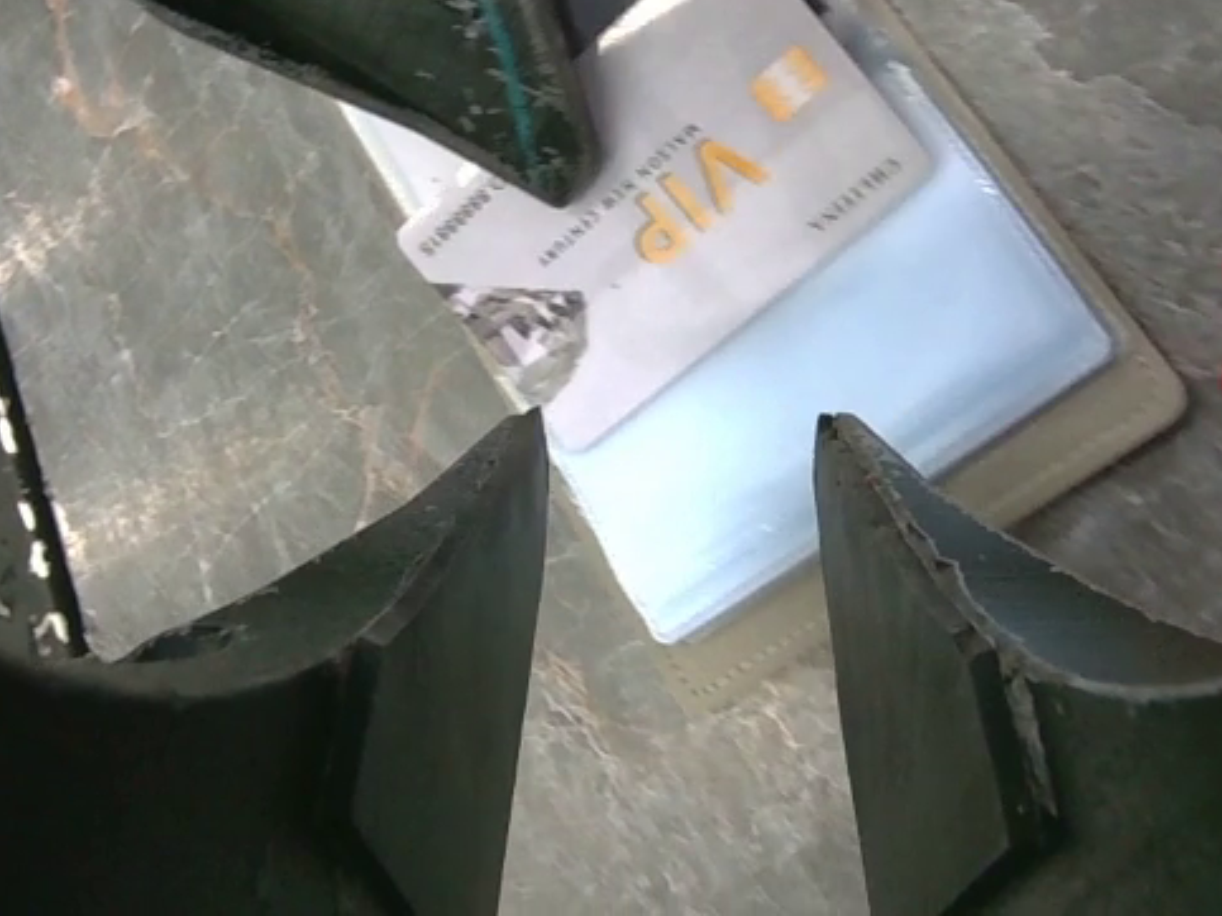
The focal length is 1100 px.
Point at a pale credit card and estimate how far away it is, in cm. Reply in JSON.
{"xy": [765, 155], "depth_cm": 18.8}
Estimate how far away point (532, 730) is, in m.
0.21
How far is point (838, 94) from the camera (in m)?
0.18
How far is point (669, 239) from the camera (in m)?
0.20
